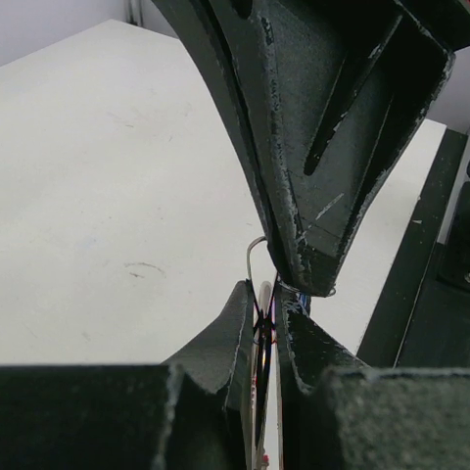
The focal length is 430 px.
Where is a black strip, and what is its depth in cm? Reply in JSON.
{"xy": [383, 338], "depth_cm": 42.4}
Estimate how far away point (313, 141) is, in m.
0.120
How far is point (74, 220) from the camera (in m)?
0.490
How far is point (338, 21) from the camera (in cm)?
11.8
